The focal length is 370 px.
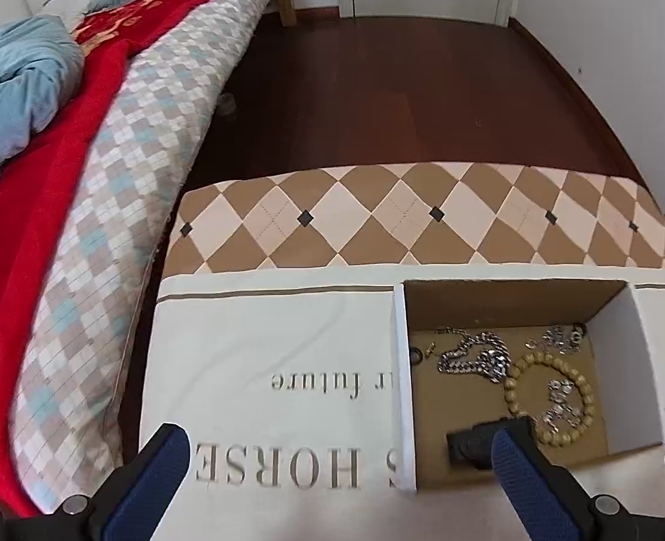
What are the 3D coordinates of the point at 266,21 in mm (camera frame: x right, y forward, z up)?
(-356, 1661, 1375)

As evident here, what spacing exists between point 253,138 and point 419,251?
95.8cm

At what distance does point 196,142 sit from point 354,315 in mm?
389

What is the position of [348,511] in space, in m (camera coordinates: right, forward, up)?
(0.010, 0.207, -0.159)

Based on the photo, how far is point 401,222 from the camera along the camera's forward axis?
0.33 meters

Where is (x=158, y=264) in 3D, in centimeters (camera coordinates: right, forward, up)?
(-21.4, 41.8, 1.3)

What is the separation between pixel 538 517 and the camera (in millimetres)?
67

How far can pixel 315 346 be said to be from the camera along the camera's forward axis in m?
0.27

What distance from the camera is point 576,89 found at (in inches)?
44.58

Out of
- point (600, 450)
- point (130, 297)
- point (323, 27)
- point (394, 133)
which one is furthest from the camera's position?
point (323, 27)

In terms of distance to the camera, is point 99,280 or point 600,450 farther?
point 99,280

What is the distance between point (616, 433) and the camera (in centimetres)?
19.4

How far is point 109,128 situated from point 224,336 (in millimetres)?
380

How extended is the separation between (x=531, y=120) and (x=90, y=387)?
1.41 meters

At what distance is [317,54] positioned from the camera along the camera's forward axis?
141.5 centimetres

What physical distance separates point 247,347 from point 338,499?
13.3cm

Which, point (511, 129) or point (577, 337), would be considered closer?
point (577, 337)

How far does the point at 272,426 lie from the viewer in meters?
0.24

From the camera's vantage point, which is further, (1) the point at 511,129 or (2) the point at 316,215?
(1) the point at 511,129

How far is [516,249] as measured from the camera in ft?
0.99

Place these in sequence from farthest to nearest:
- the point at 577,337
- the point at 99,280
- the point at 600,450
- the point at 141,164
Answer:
1. the point at 141,164
2. the point at 99,280
3. the point at 577,337
4. the point at 600,450

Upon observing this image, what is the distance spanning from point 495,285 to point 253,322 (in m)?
0.18

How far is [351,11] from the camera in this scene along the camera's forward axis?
1645 mm
